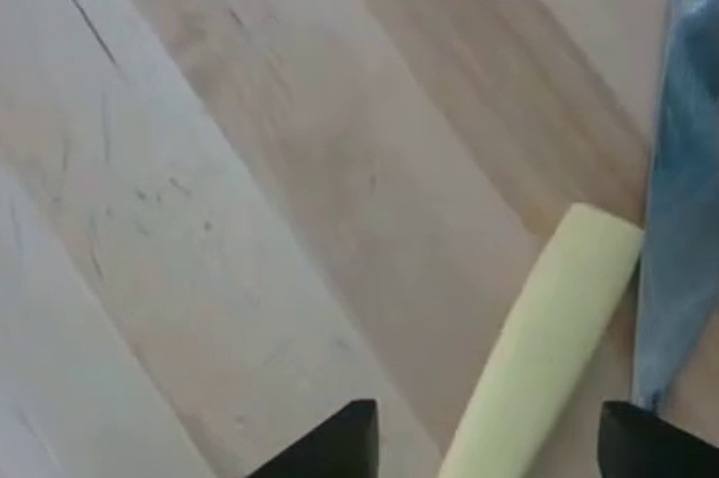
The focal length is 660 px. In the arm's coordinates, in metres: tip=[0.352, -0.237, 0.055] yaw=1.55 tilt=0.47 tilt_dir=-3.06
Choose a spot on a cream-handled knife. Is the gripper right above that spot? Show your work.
Cream-handled knife: pixel (511, 420)
Spot straight below the gripper: (486, 420)
Offset right in the image ≈ 0.006 m
Offset up in the image ≈ -0.001 m
Image right, in the arm's axes = (cos(yaw), sin(yaw)) = (cos(1.55), sin(1.55)) = (0.021, 1.000)
Image up, in the arm's axes = (-sin(yaw), cos(yaw)) = (-1.000, 0.021)
Move = offset right × image right + offset up × image up = 0.006 × (0.021, 1.000) + (-0.001) × (-1.000, 0.021) = (0.001, 0.006) m
New position = tip + move = (0.352, -0.237) + (0.001, 0.006) = (0.353, -0.231) m
Length of the move = √(0.001² + 0.006²) = 0.006 m
Lined up (within 0.02 m)? 0.006 < 0.02, so yes
